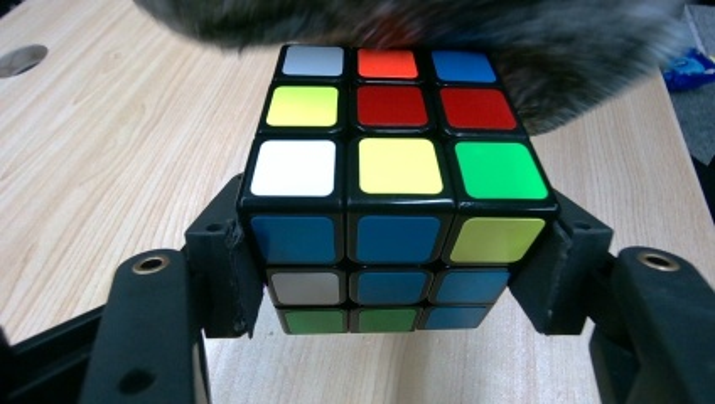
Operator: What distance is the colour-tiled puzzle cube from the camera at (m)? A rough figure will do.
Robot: 0.07 metres
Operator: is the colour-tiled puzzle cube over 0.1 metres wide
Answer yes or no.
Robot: no
